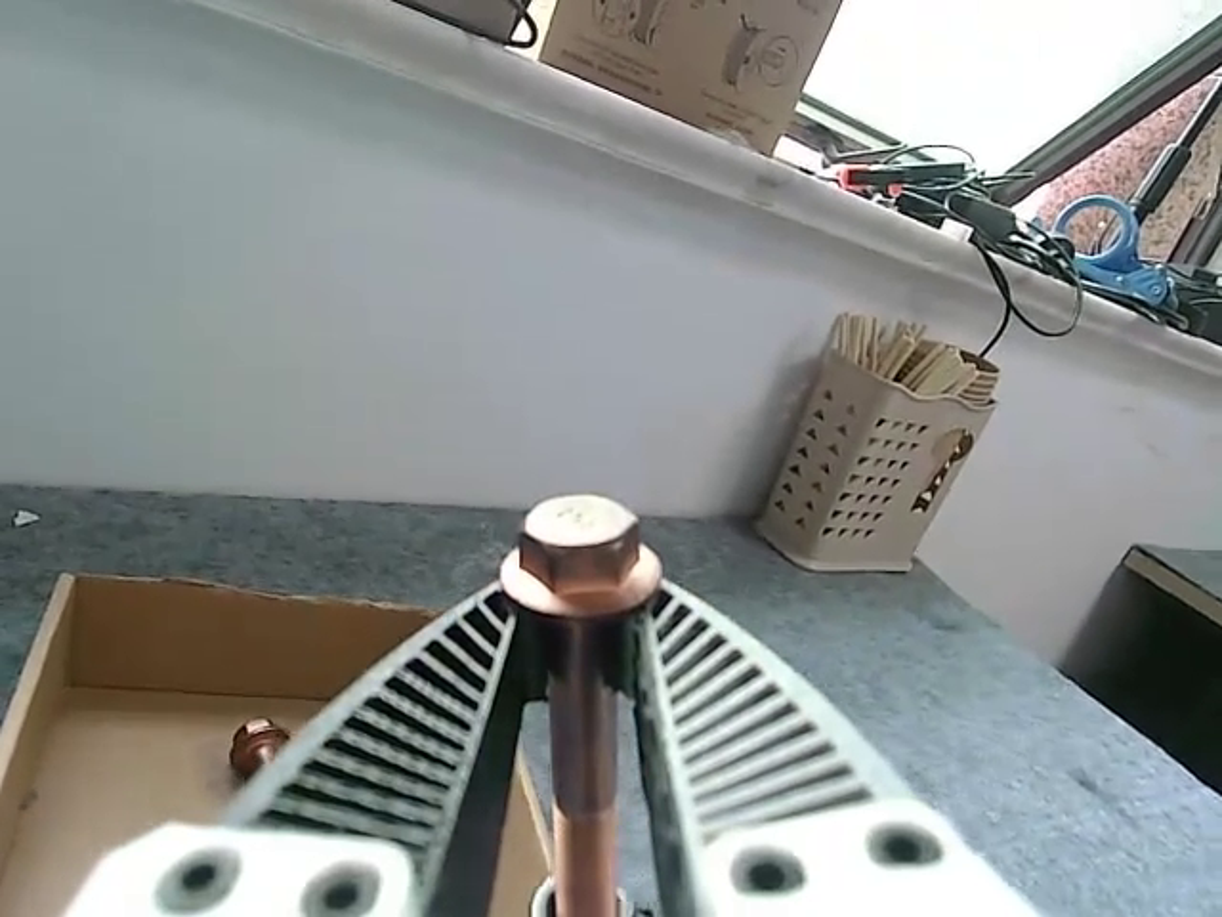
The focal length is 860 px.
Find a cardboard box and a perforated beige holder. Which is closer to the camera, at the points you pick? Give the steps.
Cardboard box: at (146, 669), depth ≈ 32.9 cm
Perforated beige holder: at (875, 457), depth ≈ 64.7 cm
Comparison: 32.9 < 64.7
Closer: cardboard box
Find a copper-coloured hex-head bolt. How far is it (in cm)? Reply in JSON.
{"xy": [260, 740], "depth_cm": 30.9}
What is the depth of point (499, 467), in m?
0.57
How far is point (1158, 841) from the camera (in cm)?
49.9
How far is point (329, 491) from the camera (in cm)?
51.3
